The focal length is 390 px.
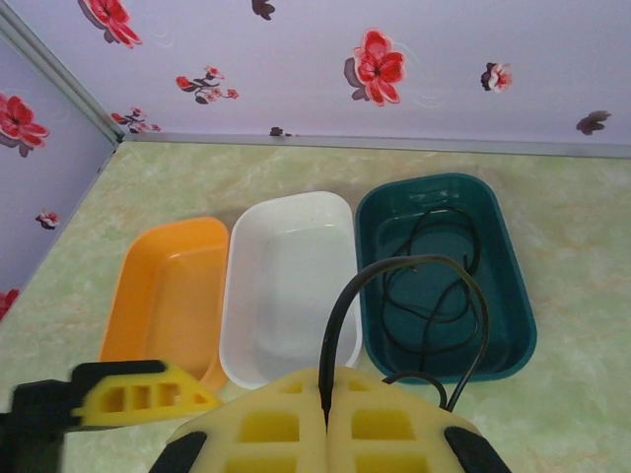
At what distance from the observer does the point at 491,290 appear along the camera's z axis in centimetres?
44.4

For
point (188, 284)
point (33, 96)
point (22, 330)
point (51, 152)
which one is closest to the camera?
point (188, 284)

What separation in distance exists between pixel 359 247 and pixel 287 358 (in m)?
0.162

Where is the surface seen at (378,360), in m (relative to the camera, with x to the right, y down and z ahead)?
(0.060, 0.124, 0.386)

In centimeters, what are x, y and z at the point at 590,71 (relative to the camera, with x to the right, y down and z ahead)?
(32.3, -19.7, 45.1)

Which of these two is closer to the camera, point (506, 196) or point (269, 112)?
point (506, 196)

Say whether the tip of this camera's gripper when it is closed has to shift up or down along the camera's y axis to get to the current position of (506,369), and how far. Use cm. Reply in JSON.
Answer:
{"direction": "down", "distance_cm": 8.7}

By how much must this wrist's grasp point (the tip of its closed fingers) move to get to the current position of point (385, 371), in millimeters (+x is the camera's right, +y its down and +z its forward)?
(64, 96, 284)

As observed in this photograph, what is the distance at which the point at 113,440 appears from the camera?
1.559 feet

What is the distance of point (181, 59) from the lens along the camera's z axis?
2.038 ft

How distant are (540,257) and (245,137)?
53.0cm

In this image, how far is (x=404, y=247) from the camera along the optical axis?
50.3 centimetres

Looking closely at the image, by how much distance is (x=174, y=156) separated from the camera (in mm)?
732

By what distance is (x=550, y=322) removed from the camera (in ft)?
1.366

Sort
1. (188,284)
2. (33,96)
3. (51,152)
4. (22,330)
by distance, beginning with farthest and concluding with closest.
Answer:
1. (51,152)
2. (33,96)
3. (22,330)
4. (188,284)

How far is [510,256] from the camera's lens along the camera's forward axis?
0.398 m

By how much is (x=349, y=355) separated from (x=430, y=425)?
400 mm

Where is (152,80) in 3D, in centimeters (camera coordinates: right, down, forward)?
(-29.7, -28.1, 68.2)

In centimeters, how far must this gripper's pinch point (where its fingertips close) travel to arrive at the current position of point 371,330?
33.2

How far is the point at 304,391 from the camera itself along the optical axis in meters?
0.079

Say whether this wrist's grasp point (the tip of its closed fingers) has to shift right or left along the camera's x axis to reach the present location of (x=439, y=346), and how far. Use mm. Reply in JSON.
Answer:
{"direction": "right", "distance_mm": 134}

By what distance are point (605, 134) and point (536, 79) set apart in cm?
13.5

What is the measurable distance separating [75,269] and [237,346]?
14.82 inches

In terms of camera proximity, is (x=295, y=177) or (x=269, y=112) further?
(x=269, y=112)

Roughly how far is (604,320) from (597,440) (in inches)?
4.75

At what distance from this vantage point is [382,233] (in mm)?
521
